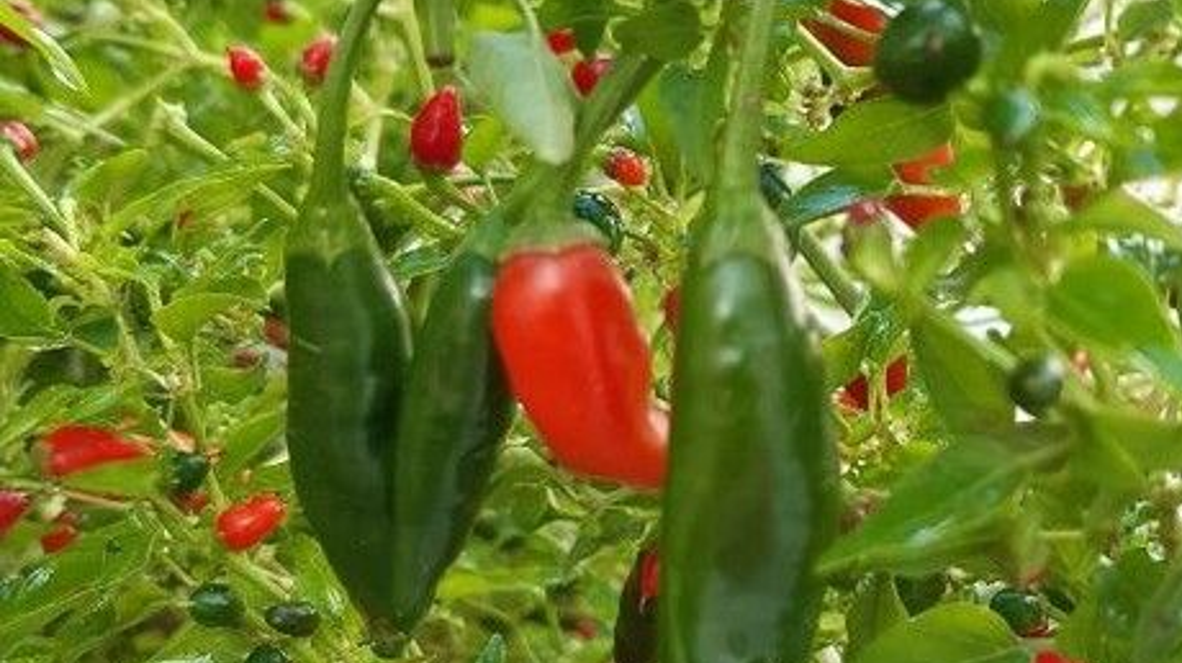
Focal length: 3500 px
**What's the camera depth reading for the red chili pepper seen at (582, 363)?**
Close to 391mm.

**What's the camera depth reading for the green chili pepper seen at (746, 479)?**
Close to 369mm.

**What's the camera depth reading for the spot at (715, 546)?**
Close to 372mm.

**What's the camera depth reading for the spot at (769, 463)?**
Close to 369mm.

**What's the camera depth reading for the spot at (787, 643)?**
Close to 375mm.

**What's the camera depth reading for the spot at (443, 124)?**
Close to 487mm.

